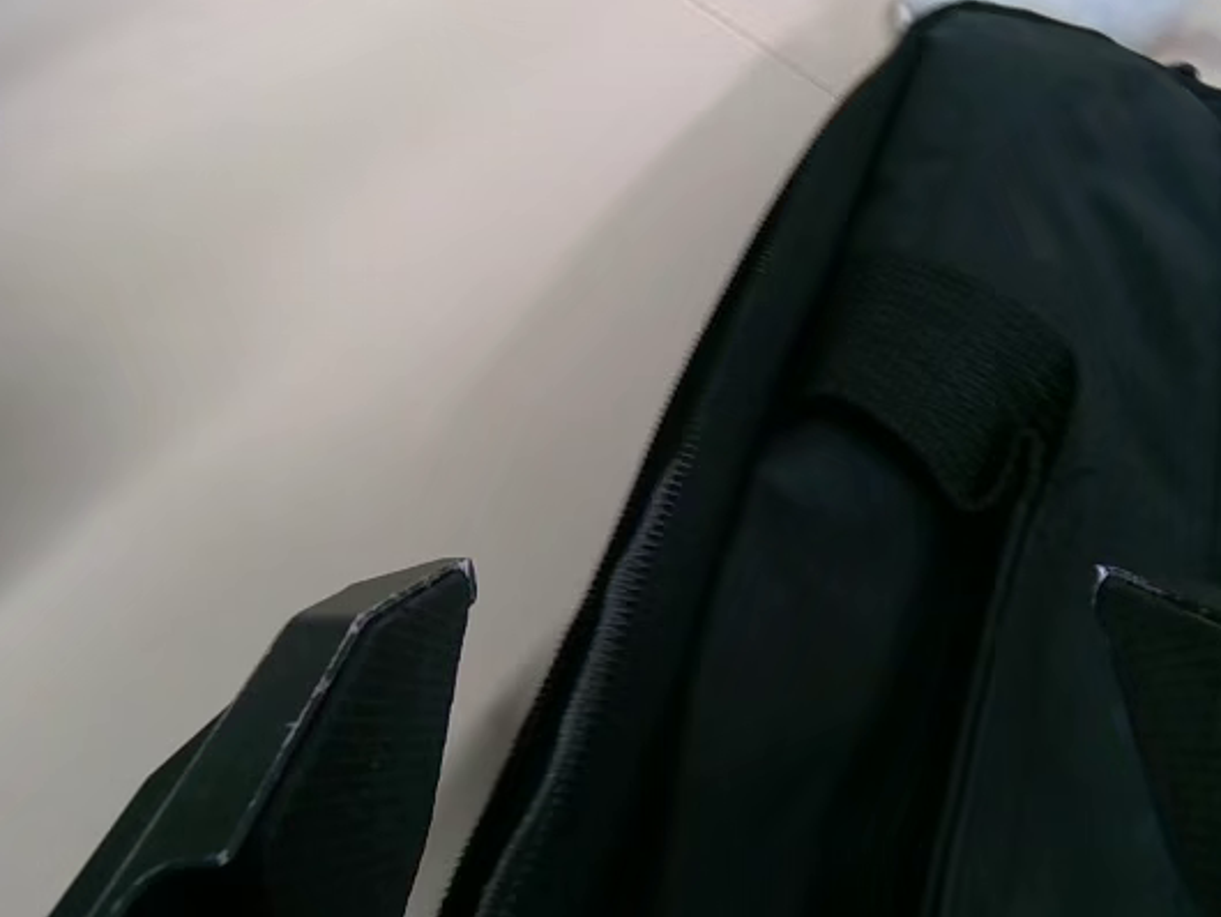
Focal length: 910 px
Prompt: With the gripper opened to 3 cm, will the handle strap seen at <943, 379> fit between the fingers? Answer yes or no.
Response: No.

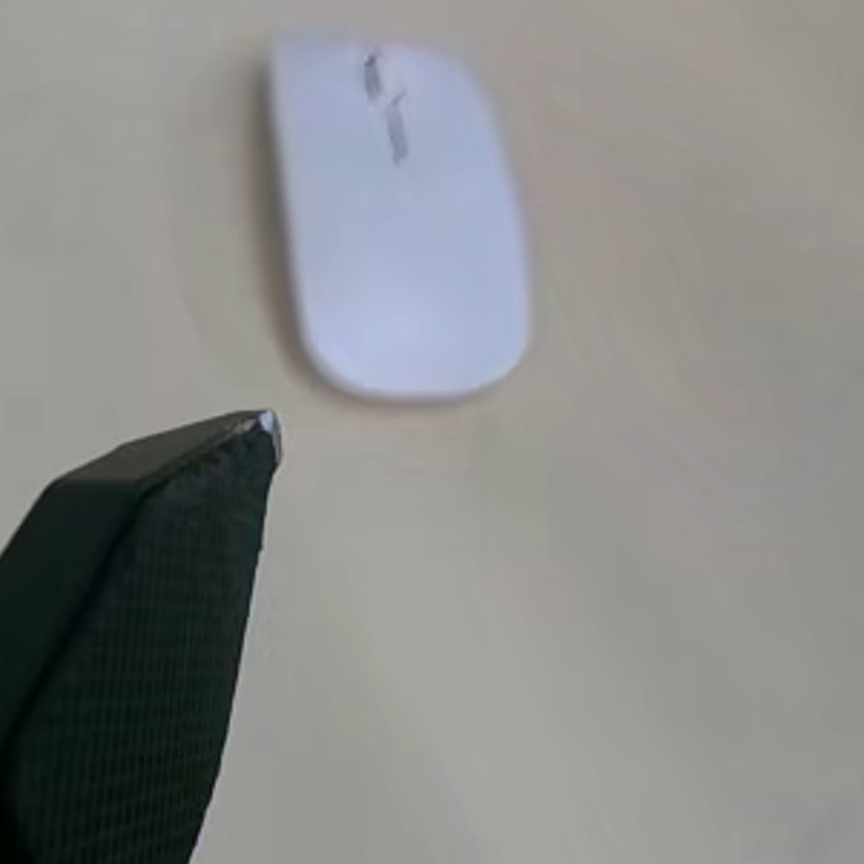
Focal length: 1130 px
Prompt: With the gripper opened to 3 cm, will the mouse seen at <397, 216> fit between the fingers? Answer yes or no.
Response: No.

